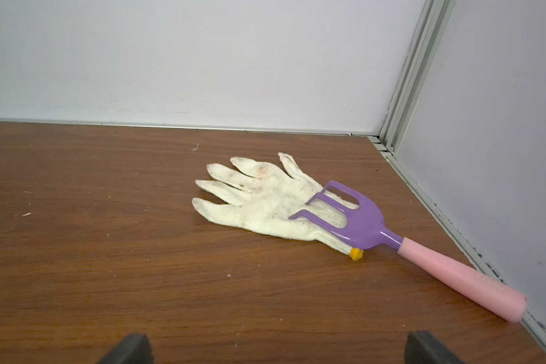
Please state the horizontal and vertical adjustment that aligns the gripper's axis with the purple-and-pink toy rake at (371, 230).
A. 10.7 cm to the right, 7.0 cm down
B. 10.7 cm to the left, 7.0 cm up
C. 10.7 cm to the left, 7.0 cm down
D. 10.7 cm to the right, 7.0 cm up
A
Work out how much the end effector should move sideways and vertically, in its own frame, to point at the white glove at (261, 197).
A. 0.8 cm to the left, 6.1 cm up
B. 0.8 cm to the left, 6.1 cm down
B
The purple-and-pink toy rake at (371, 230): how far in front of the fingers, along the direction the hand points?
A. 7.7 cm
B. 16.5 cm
B
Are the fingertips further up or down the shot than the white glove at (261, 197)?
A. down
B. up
A
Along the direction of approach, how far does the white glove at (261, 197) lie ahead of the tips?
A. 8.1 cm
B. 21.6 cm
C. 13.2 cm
B
